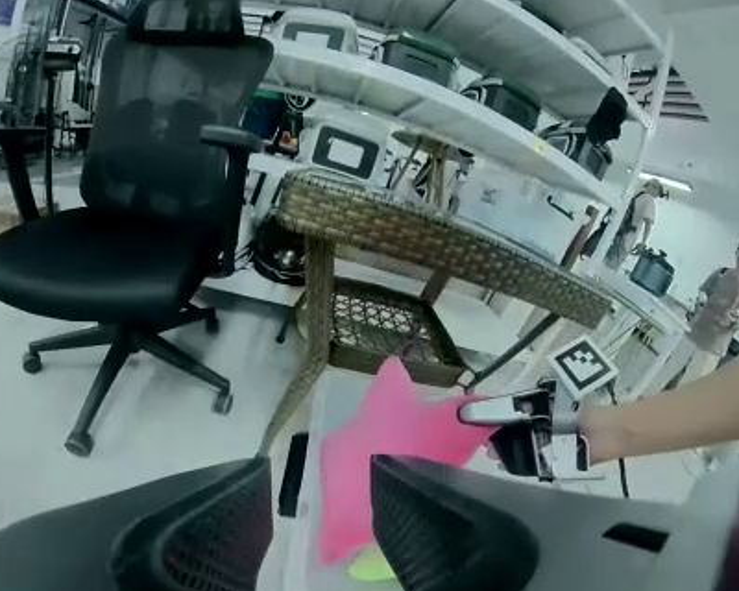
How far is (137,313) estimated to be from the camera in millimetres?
381

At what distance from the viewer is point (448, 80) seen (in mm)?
850

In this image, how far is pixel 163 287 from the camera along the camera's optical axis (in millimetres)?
410

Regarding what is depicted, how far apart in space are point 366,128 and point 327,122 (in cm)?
13.3

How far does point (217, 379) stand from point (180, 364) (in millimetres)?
107

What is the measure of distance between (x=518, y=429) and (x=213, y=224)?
2.595ft

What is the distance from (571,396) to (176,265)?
26.34 inches

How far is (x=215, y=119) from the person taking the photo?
0.588 meters

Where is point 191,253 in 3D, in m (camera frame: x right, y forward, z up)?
(-0.387, 0.532, 0.099)

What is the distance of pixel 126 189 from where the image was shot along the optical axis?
0.559 meters

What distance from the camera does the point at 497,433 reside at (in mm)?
320

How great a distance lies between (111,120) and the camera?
492mm

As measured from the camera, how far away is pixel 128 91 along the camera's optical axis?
485 mm

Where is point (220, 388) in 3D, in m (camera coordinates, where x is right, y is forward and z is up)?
(-0.396, 0.651, -0.251)

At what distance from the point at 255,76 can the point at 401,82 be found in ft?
1.287

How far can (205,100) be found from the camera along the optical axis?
56.5cm

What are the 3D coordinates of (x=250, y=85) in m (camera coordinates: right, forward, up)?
(-0.282, 0.589, 0.551)
